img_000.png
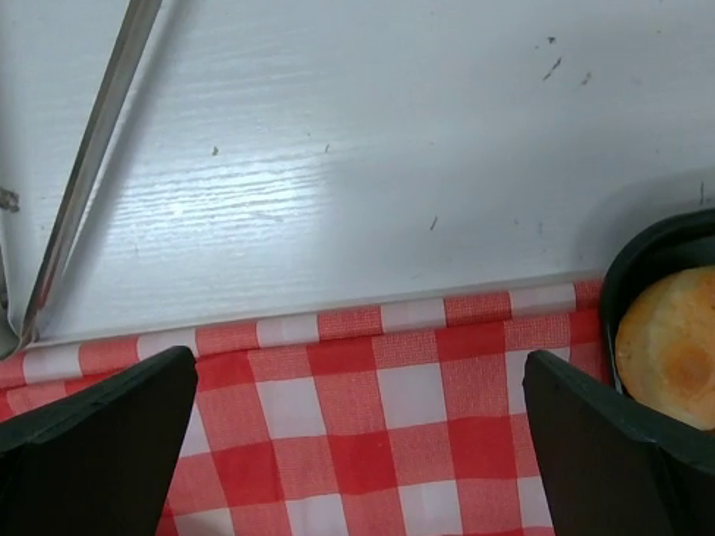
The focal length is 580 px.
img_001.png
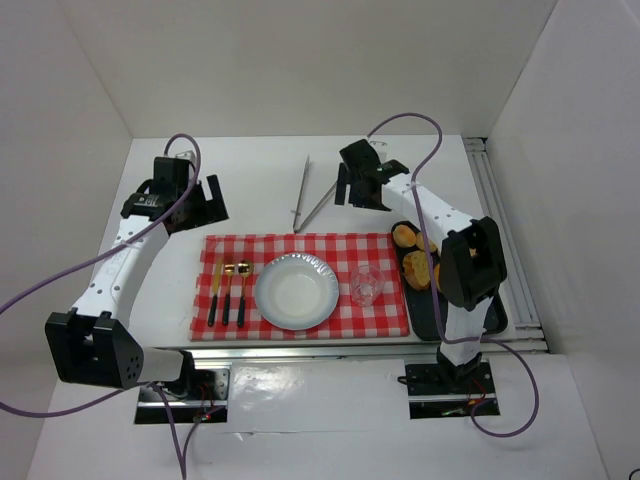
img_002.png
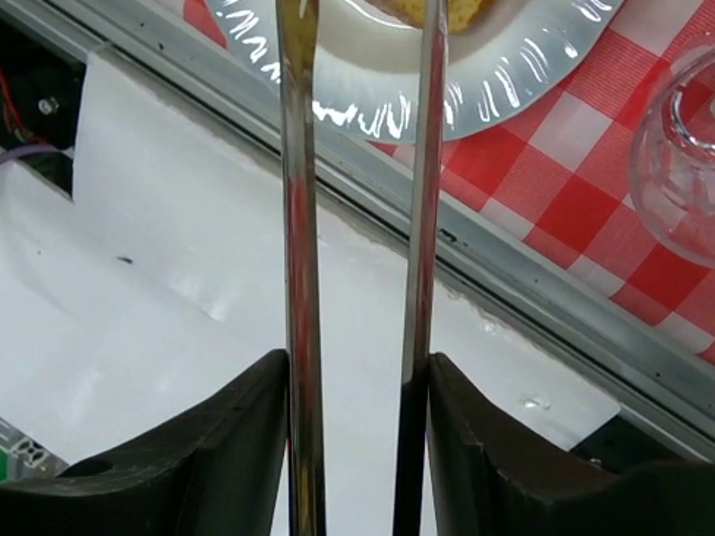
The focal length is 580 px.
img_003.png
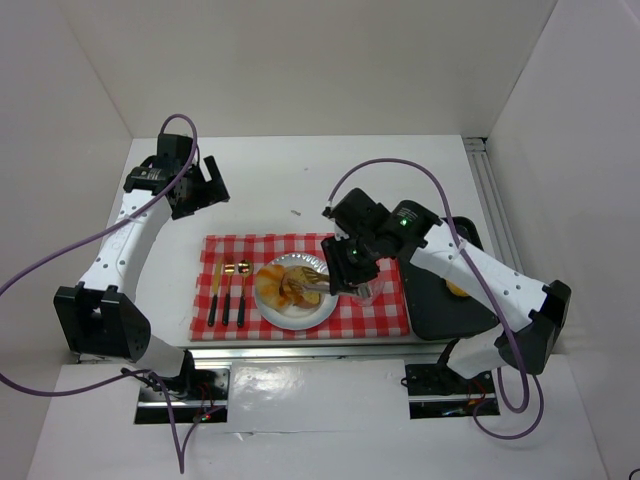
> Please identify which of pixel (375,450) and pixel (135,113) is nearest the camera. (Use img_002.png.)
Pixel (135,113) is in front.
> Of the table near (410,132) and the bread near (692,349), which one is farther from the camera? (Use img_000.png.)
The table is further.
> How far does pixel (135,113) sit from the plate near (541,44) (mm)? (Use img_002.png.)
Just about 269 mm.
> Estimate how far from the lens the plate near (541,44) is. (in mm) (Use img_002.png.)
Depth: 245 mm.
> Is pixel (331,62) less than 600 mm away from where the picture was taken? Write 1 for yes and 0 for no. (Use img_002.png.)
1
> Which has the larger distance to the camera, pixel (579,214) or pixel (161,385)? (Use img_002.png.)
Farther: pixel (161,385)
